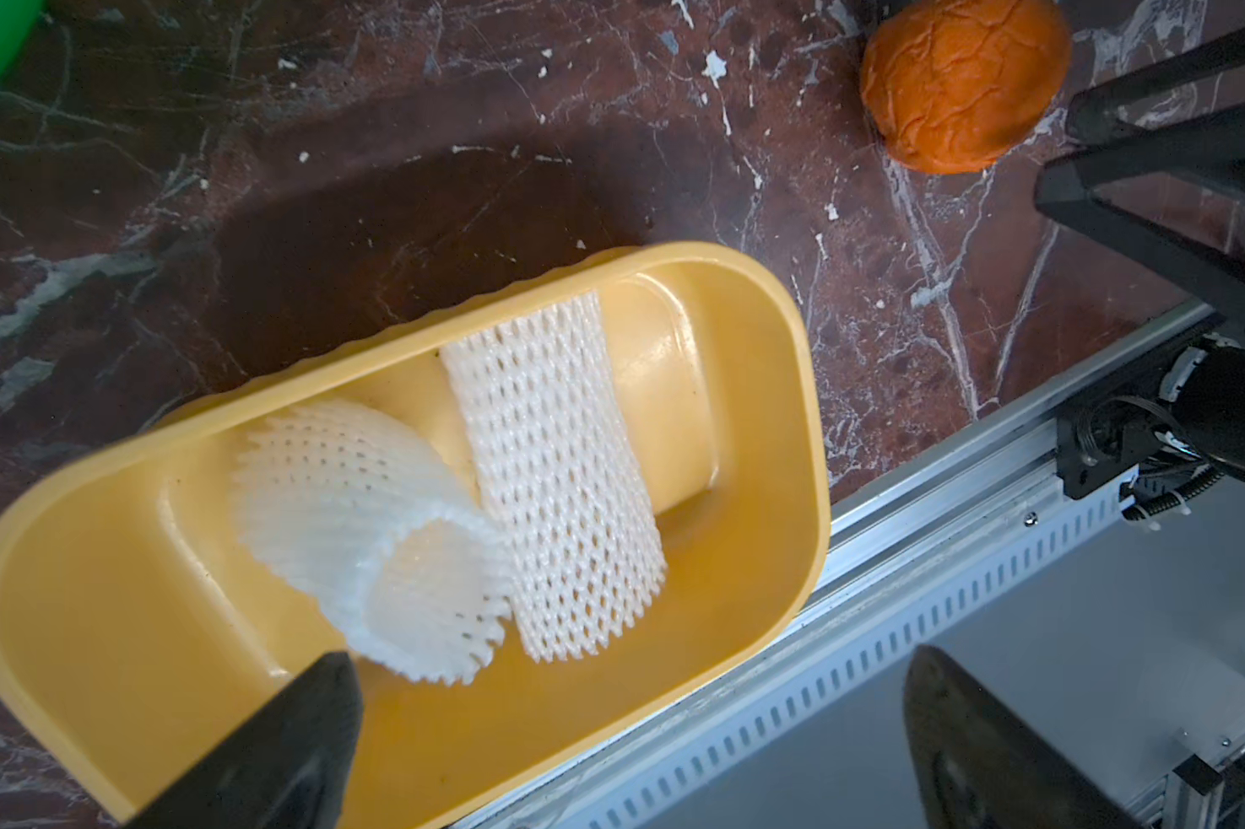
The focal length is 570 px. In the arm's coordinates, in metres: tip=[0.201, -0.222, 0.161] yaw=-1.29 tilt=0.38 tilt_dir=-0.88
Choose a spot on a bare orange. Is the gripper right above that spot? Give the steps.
Bare orange: at (965, 73)
Where the gripper would land: (516, 410)
Offset right in the image ≈ 0.162 m
Offset up in the image ≈ 0.103 m
Image right, in the arm's axes = (cos(yaw), sin(yaw)) = (cos(-1.29), sin(-1.29)) = (0.277, -0.961)
Image up, in the arm's axes = (-sin(yaw), cos(yaw)) = (0.961, 0.277)
Move = offset right × image right + offset up × image up = 0.162 × (0.277, -0.961) + 0.103 × (0.961, 0.277) = (0.144, -0.127) m
Goal = tip + move = (0.201, -0.222) + (0.144, -0.127) = (0.345, -0.349) m
Distance to move = √(0.144² + (-0.127)²) = 0.192 m
Lined up (within 0.02 m)? 0.192 ≥ 0.02, so no
